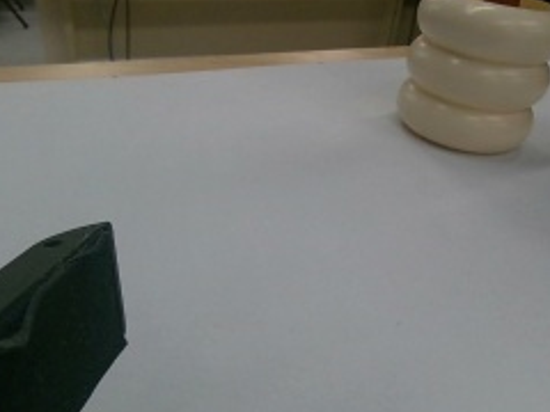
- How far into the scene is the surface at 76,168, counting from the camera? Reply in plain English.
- It's roughly 29.1 cm from the lens.
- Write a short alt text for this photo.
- Cream ringed object on a pale table
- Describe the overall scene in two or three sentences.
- A pale, mostly empty tabletop fills the view, with a light wood-coloured edge along the back. A cream-coloured object made of stacked, rounded rings stands at the upper right, and a dark gripper finger pokes in at the lower left.
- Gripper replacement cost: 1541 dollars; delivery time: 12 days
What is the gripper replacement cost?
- 1541 dollars
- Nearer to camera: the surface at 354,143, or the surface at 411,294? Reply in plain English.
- the surface at 411,294
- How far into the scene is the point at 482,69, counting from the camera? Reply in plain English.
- Its depth is about 32.6 cm.
